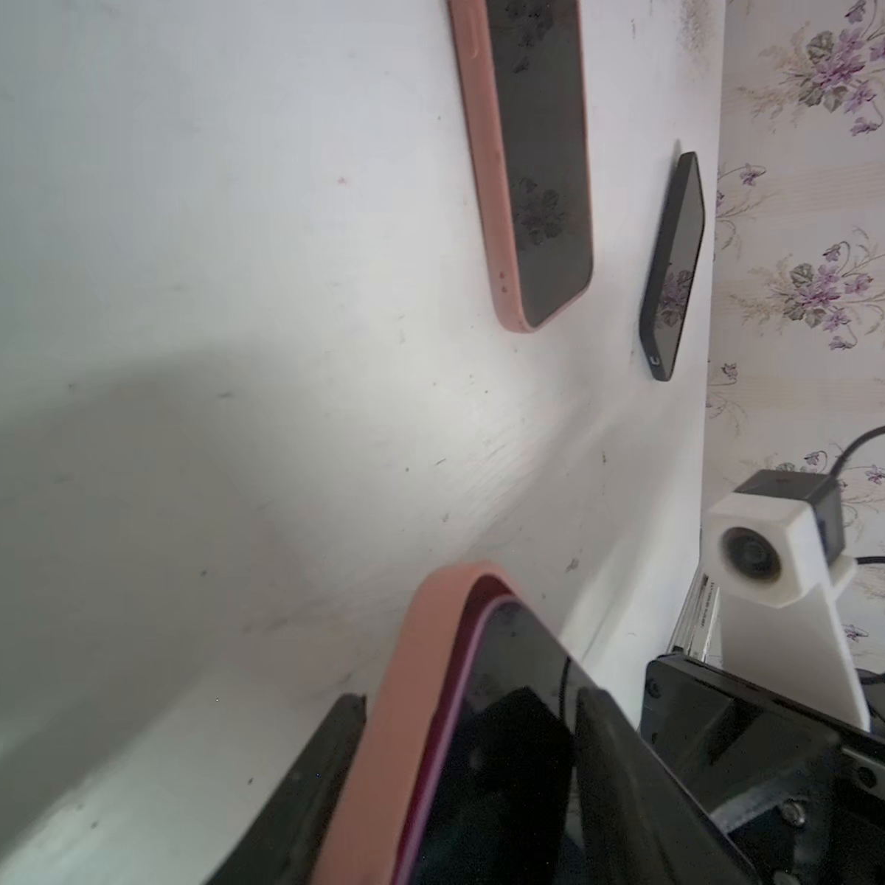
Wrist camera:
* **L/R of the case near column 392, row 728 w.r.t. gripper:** left
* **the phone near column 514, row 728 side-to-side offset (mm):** right 6
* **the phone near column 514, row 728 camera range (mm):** 85
